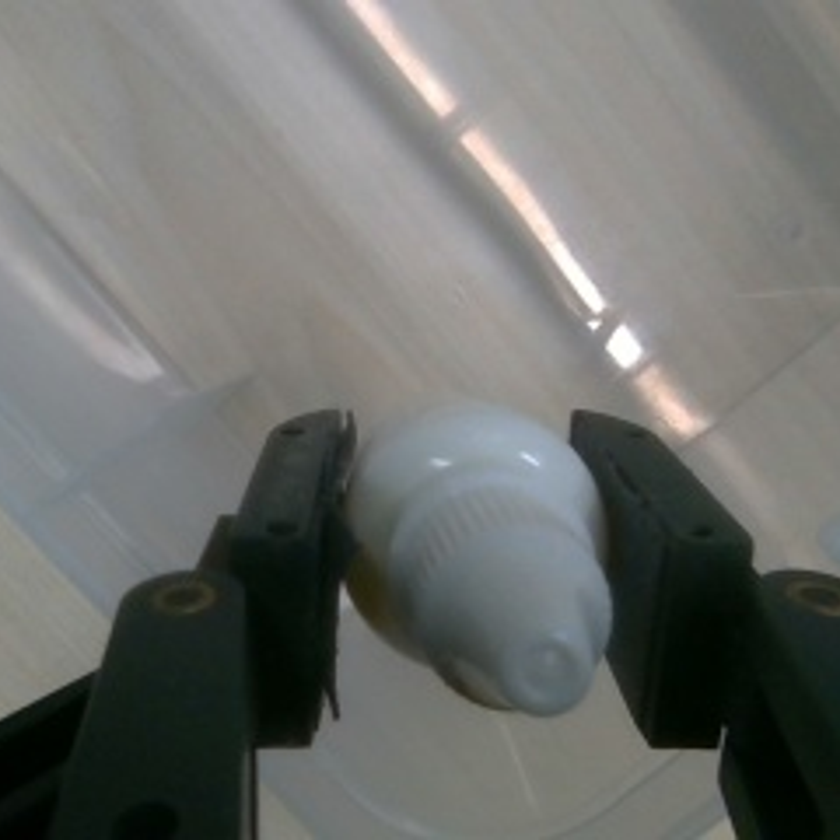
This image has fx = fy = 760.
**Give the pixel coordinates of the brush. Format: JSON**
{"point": null}

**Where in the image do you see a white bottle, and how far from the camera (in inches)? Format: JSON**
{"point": [481, 558], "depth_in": 3}

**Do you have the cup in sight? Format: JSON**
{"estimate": false}

